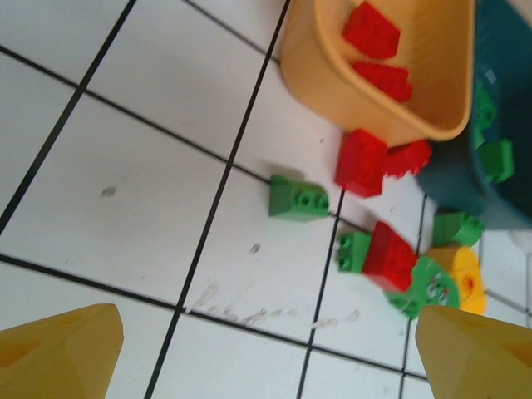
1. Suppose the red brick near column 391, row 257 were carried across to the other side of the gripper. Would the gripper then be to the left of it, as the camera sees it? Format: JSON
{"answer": "no"}
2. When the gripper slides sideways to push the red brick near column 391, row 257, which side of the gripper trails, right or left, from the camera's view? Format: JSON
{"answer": "left"}
